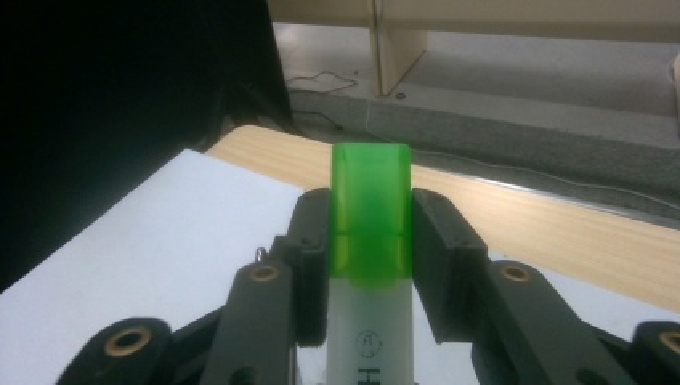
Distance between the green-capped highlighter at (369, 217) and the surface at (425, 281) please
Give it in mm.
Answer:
20 millimetres
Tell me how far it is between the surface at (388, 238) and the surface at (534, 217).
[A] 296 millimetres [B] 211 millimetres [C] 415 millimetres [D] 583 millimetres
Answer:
[A] 296 millimetres
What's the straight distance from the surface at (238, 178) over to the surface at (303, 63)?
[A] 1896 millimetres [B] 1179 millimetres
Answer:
[A] 1896 millimetres
